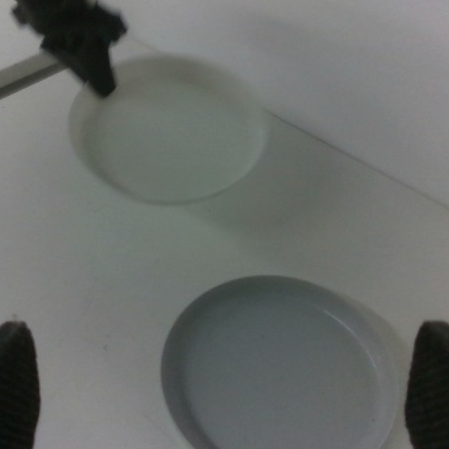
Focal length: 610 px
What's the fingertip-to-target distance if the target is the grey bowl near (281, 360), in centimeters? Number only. 40.6
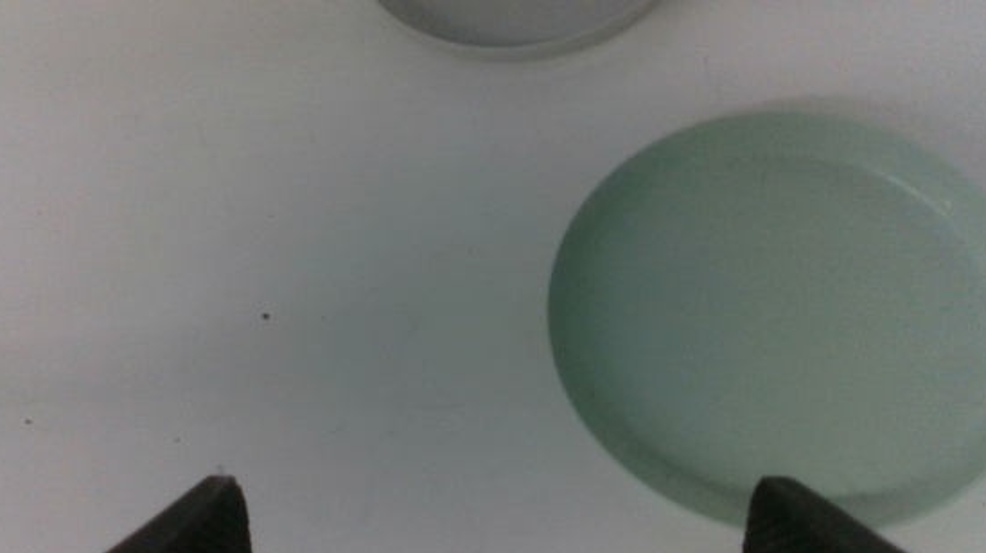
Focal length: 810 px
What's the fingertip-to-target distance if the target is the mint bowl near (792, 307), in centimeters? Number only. 26.5
